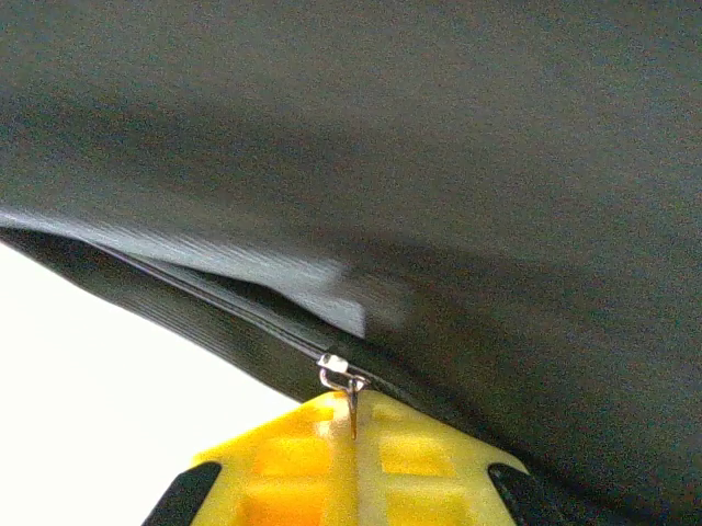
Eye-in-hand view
I want to know how far the spot at pixel 491,261 is from the zip at 219,301.
0.074 metres
I want to know how far the spot at pixel 385,104 is from the spot at pixel 343,32.
0.022 metres
I want to know how far the spot at pixel 323,481 is from the spot at pixel 436,209.
0.068 metres
I want to know how far the spot at pixel 426,341 is from the spot at pixel 253,430.
0.053 metres
How far into the scene is the zip at 219,301, counting from the camera?
0.121 metres
